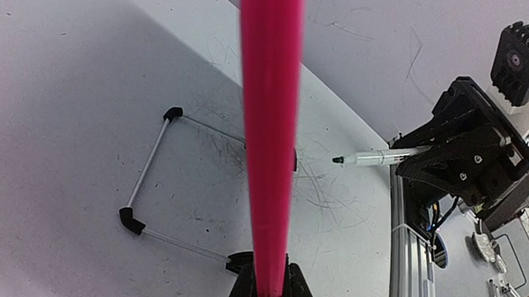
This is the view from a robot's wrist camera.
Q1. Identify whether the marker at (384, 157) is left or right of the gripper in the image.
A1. right

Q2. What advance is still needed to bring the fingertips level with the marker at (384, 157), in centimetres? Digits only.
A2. 9.0

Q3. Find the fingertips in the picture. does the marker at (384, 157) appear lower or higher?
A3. higher

